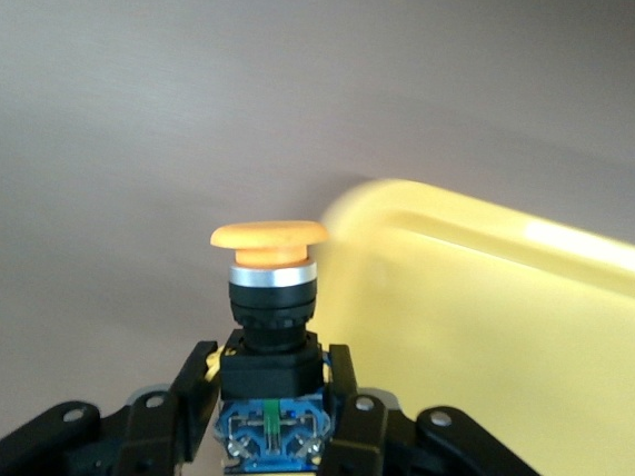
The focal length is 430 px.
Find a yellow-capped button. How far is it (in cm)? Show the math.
Location: (276, 243)
Endpoints: (222, 247), (317, 243)
Size in pixels = √((317 - 222)² + (247 - 243)²) = 95 px
Real size ≈ 3.1 cm
Distance from the camera = focal length · real size / size in pixels = 430 · 3.1 / 95 = 14.0 cm
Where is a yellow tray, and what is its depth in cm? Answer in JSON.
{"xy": [512, 317], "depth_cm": 23.0}
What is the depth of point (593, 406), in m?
0.230
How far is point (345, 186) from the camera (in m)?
0.230
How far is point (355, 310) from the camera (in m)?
0.232
